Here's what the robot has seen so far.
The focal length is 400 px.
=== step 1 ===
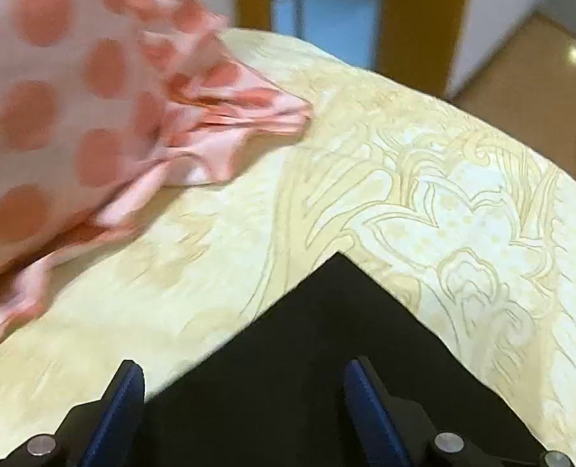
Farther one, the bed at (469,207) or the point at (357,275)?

bed at (469,207)

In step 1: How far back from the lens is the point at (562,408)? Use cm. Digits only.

13

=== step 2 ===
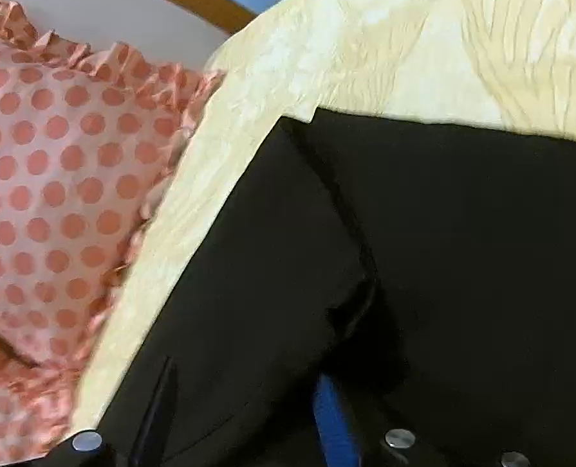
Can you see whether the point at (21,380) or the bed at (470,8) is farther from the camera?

point at (21,380)

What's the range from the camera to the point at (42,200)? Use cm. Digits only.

36

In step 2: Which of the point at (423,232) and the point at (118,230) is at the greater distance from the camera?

point at (118,230)

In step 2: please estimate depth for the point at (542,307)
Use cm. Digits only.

8

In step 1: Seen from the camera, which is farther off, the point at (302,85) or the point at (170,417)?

point at (302,85)

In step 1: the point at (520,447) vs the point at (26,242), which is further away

point at (26,242)

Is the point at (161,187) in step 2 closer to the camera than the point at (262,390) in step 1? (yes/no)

no

